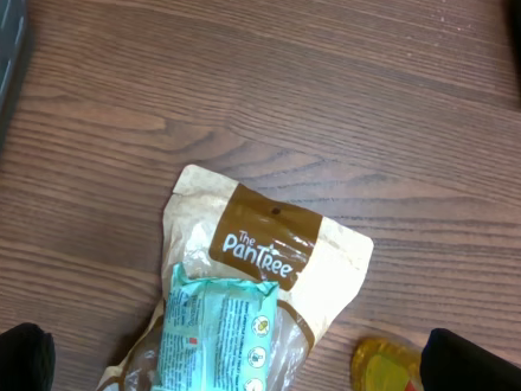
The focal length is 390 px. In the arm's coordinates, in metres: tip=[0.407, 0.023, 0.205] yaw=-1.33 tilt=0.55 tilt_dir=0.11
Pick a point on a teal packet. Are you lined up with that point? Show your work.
Teal packet: at (210, 383)
Where the gripper would land: (210, 284)
Error right in the picture ≈ 0.001 m
Error up in the picture ≈ -0.063 m
Picture right, in the arm's axes = (cos(yaw), sin(yaw)) = (cos(-1.33), sin(-1.33)) = (0.238, -0.971)
Picture up, in the arm's axes = (-sin(yaw), cos(yaw)) = (0.971, 0.238)
Move = error right × picture right + error up × picture up = 0.001 × (0.238, -0.971) + (-0.063) × (0.971, 0.238) = (-0.061, -0.016) m
Target = tip + move = (0.407, 0.023) + (-0.061, -0.016) = (0.346, 0.007) m
Length of the move = √((-0.061)² + (-0.016)²) = 0.063 m
Lined up (within 0.02 m)? 0.063 ≥ 0.02, so no
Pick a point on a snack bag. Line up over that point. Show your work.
Snack bag: at (242, 235)
Where the gripper would land: (210, 284)
Error right in the picture ≈ 0.022 m
Error up in the picture ≈ 0.033 m
Picture right, in the arm's axes = (cos(yaw), sin(yaw)) = (cos(-1.33), sin(-1.33)) = (0.238, -0.971)
Picture up, in the arm's axes = (-sin(yaw), cos(yaw)) = (0.971, 0.238)
Move = error right × picture right + error up × picture up = 0.022 × (0.238, -0.971) + 0.033 × (0.971, 0.238) = (0.037, -0.014) m
Target = tip + move = (0.407, 0.023) + (0.037, -0.014) = (0.444, 0.009) m
Length of the move = √(0.037² + (-0.014)²) = 0.040 m
Lined up before moving (within 0.02 m)? 0.040 ≥ 0.02, so no
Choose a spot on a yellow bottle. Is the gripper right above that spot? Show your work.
Yellow bottle: at (386, 379)
Where the gripper would land: (210, 284)
Error right in the picture ≈ 0.117 m
Error up in the picture ≈ -0.063 m
Picture right, in the arm's axes = (cos(yaw), sin(yaw)) = (cos(-1.33), sin(-1.33)) = (0.238, -0.971)
Picture up, in the arm's axes = (-sin(yaw), cos(yaw)) = (0.971, 0.238)
Move = error right × picture right + error up × picture up = 0.117 × (0.238, -0.971) + (-0.063) × (0.971, 0.238) = (-0.033, -0.129) m
Target = tip + move = (0.407, 0.023) + (-0.033, -0.129) = (0.374, -0.106) m
Length of the move = √((-0.033)² + (-0.129)²) = 0.133 m
Lined up (within 0.02 m)? 0.133 ≥ 0.02, so no
